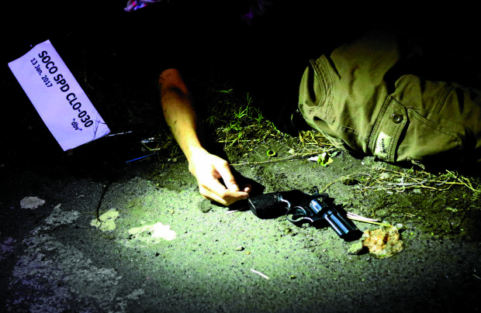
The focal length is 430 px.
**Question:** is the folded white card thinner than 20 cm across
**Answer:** yes

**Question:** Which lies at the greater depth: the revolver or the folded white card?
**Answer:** folded white card

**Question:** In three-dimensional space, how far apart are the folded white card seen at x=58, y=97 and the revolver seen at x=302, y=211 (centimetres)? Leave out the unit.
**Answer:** 61.4

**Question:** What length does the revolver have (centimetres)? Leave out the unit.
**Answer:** 19.7

